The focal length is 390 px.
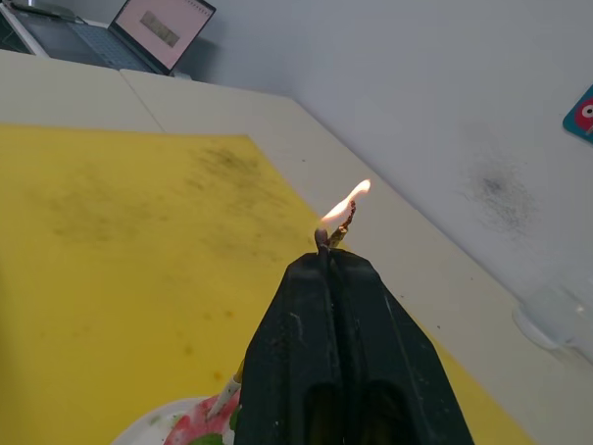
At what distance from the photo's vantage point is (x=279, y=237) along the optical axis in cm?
40.1

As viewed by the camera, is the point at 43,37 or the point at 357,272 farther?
the point at 43,37

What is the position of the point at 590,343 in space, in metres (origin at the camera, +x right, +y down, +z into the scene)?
(0.412, 0.169, 0.531)

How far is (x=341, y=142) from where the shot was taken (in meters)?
0.786

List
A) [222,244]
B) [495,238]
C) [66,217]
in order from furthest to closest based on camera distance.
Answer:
[495,238] > [222,244] > [66,217]

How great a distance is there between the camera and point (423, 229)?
620 millimetres

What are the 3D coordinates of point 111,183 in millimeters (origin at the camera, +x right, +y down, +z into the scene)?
(-173, -36, 350)

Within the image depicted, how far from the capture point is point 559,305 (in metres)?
0.500

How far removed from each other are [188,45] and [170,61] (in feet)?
0.200

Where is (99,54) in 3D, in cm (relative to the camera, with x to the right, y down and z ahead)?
(-50.3, -42.8, 95.3)

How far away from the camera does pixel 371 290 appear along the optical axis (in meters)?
0.074

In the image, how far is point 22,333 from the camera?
8.41 inches

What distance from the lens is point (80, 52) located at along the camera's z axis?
3.010 ft

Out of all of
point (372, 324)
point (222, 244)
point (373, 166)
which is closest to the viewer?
point (372, 324)

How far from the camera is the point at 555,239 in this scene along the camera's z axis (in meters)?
0.548

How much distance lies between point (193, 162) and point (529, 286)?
1.708 feet

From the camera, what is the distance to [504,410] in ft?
1.221

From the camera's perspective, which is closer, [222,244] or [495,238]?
[222,244]

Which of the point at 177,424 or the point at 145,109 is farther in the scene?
the point at 145,109

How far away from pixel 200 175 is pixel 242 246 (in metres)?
0.113

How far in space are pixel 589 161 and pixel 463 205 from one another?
7.02 inches

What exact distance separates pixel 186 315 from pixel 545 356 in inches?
18.42

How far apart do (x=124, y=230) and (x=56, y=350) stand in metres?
0.118
